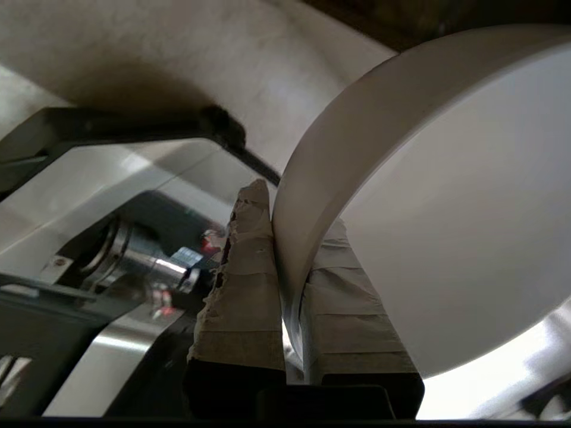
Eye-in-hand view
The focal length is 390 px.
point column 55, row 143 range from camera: 379 millimeters
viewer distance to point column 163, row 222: 468 millimeters
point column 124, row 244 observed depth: 518 millimeters
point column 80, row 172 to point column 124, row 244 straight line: 155 millimeters
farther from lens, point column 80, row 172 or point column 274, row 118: Point column 274, row 118
